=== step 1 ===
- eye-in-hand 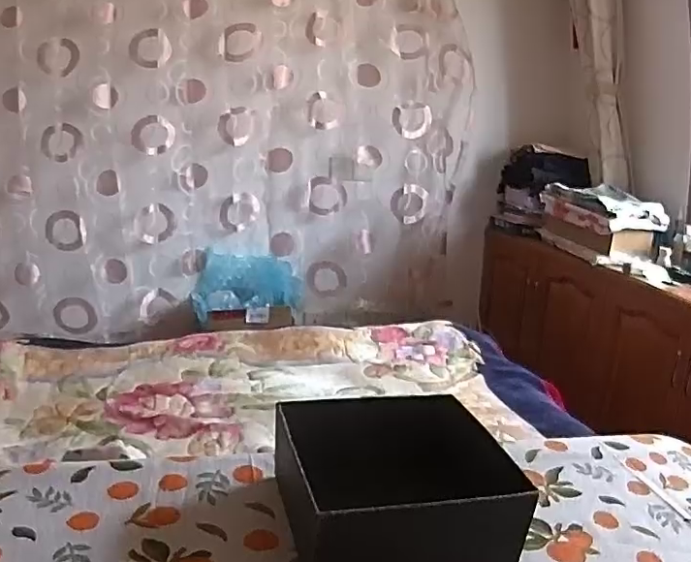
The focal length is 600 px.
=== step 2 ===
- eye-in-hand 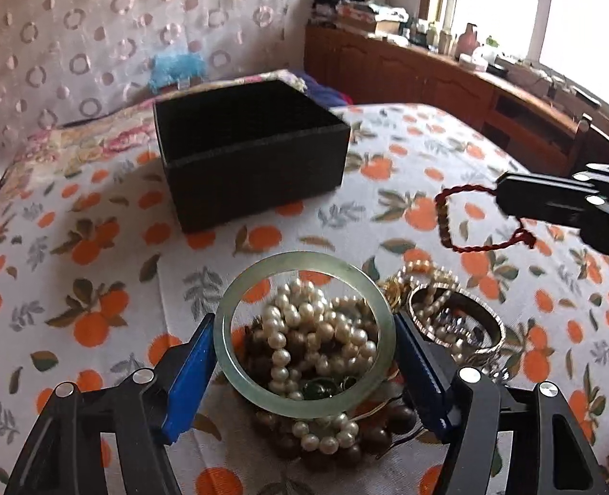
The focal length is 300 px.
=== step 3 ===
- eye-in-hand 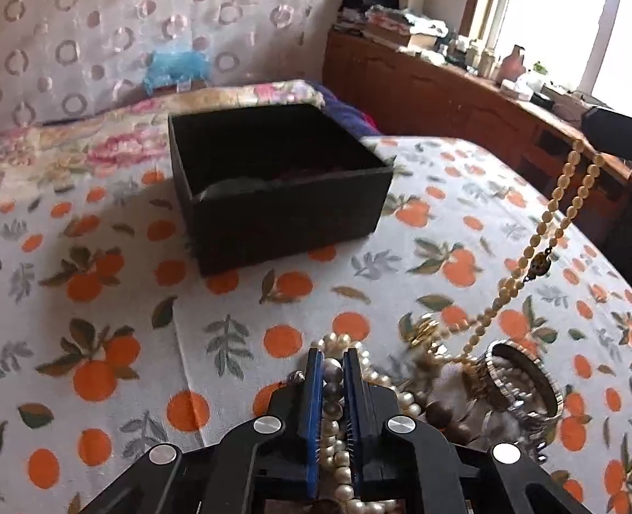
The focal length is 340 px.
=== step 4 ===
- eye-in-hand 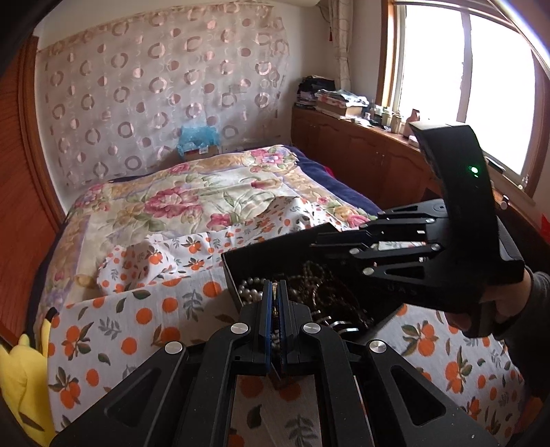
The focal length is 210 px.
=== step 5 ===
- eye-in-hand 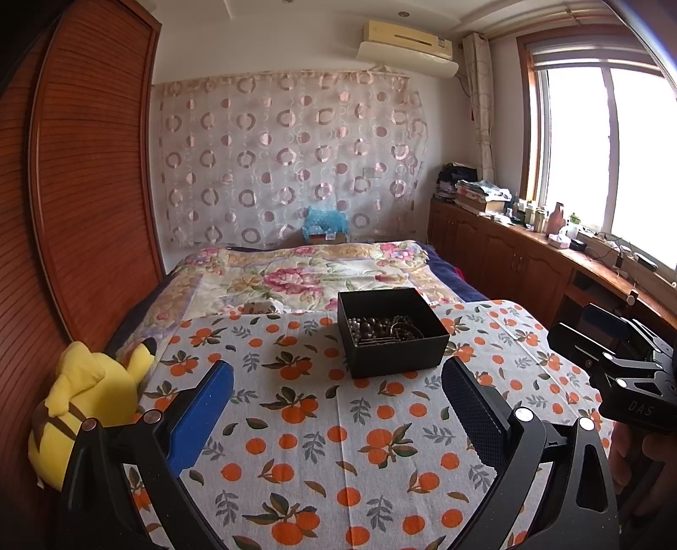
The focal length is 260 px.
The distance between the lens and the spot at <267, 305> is 0.76 m.
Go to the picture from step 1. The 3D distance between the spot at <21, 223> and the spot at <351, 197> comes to 1.19 m.
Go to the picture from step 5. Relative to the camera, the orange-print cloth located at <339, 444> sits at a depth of 0.23 m.
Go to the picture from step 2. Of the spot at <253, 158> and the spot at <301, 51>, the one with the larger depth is the spot at <301, 51>.
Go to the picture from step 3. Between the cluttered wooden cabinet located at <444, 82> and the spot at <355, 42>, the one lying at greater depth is the spot at <355, 42>.
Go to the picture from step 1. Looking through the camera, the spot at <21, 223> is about 1.90 m away.
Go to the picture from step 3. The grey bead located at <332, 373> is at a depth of 0.12 m.
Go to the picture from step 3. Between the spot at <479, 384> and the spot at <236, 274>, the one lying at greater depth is the spot at <236, 274>.
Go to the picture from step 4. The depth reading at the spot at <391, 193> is 1.29 m.
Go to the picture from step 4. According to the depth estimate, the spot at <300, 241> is 0.23 m from the camera.
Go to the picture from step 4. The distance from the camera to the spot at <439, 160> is 0.07 m.
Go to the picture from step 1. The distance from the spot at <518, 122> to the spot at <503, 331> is 0.87 m.
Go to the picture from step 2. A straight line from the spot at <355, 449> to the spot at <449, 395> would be 0.06 m long.
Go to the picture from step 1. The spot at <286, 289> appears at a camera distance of 2.12 m.
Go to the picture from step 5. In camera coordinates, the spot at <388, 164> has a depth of 1.99 m.
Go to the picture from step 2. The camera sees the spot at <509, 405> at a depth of 0.06 m.
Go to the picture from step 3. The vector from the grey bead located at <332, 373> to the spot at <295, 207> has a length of 0.10 m.
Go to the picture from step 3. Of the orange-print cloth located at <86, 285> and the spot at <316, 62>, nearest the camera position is the orange-print cloth located at <86, 285>.
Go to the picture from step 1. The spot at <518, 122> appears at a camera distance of 2.38 m.
